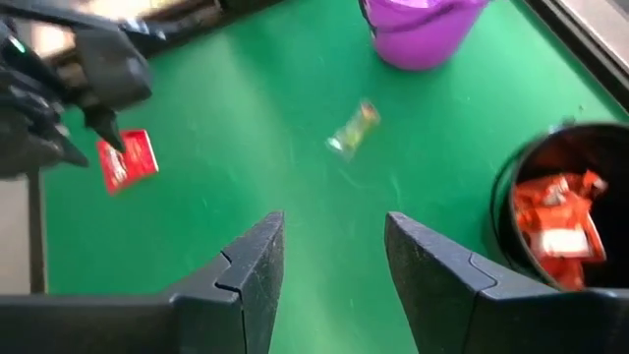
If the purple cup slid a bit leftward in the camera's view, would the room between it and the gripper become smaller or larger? smaller
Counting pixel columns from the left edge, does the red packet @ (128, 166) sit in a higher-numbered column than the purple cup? no
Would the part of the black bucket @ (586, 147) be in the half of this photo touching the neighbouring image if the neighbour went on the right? yes
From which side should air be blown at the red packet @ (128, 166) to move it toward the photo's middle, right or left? left
